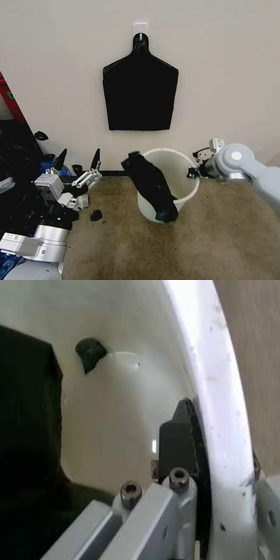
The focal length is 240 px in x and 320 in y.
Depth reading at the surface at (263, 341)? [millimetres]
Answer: Around 375 mm.
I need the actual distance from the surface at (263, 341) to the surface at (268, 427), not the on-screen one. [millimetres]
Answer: Around 108 mm.
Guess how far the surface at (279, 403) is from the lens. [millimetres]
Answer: Around 366 mm.
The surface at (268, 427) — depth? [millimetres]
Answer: Around 370 mm.
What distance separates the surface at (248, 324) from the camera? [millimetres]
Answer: Around 386 mm.
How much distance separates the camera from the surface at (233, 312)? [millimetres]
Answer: Around 397 mm.
